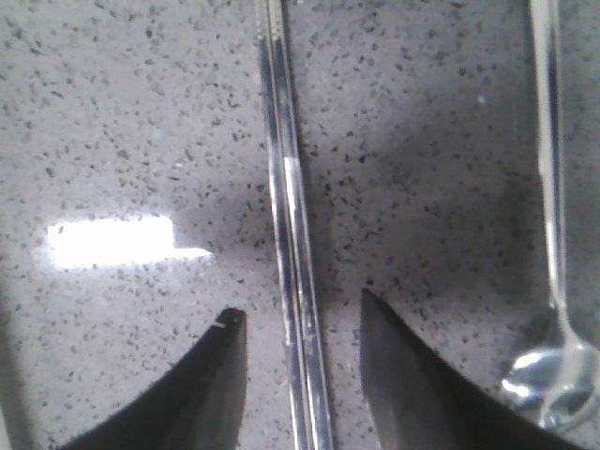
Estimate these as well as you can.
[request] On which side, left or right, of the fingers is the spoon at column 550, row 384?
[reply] right
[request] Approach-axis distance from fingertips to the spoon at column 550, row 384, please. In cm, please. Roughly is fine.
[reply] 3
